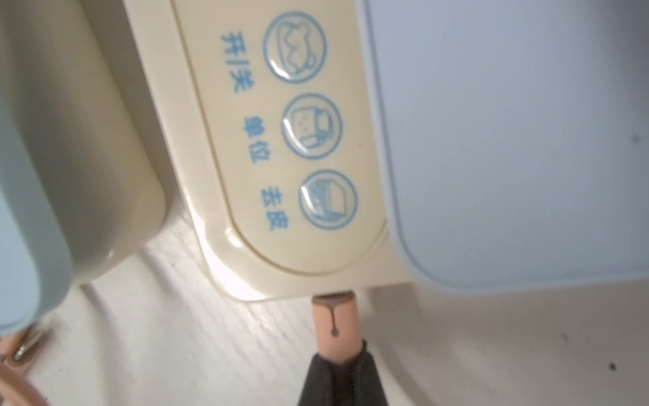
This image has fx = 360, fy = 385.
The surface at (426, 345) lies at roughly 10.8 cm from the camera.
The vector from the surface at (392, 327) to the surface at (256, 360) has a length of 4.4 cm.
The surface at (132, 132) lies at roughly 9.2 cm from the camera.
